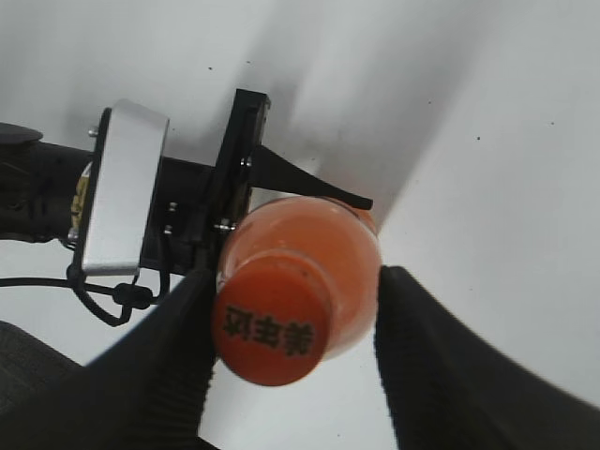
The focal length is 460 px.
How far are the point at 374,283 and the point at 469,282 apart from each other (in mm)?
200

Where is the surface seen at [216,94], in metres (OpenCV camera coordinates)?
(-0.064, -0.084, 0.341)

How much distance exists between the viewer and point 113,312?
36.9 cm

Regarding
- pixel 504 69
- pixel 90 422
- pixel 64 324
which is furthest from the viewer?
pixel 64 324

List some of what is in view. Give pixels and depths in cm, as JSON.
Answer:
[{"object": "cap", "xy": [274, 322], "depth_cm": 10.4}]

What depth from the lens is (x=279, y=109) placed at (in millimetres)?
334

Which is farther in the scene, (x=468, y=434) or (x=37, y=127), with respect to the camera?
(x=37, y=127)

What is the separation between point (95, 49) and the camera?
0.352 metres

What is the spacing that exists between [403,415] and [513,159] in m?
0.256

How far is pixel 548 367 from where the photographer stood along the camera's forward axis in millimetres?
319

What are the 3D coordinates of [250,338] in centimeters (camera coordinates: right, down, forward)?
(-1.2, 3.0, 10.6)

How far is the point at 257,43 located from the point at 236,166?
0.398 feet

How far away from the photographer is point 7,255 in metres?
0.378

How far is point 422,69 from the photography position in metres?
0.316

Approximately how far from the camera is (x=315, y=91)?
329mm

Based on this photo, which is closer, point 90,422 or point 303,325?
point 90,422

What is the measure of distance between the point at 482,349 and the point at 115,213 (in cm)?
15.1

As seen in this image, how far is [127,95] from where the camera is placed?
1.154ft
